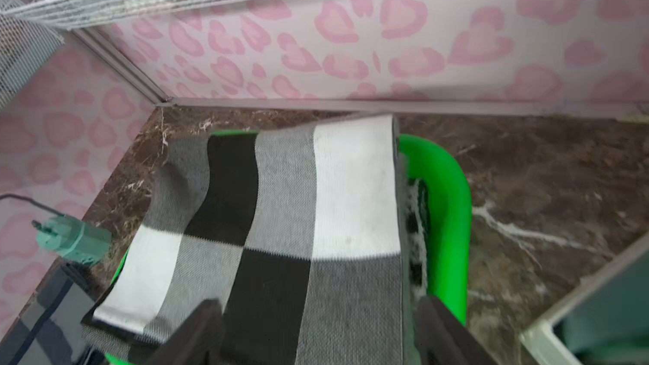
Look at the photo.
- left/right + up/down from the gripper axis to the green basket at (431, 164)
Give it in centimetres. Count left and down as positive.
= -10.9, 4.6
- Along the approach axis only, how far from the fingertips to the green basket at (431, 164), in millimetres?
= 179
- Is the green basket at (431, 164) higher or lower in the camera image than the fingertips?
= higher
